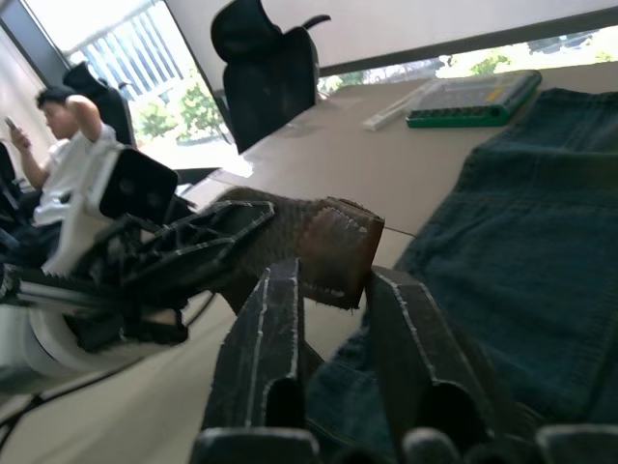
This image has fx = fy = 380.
Q1. Quick one: depth of the spot at pixel <516, 228>? Round it.
A1. around 0.31 m

Q2. am i right that the spot at pixel <389, 55> is further from camera than the spot at pixel <220, 39>
(Y/N)
A2. N

Q3. Quick one: depth of the spot at pixel <512, 188>? Round it.
A3. around 0.36 m

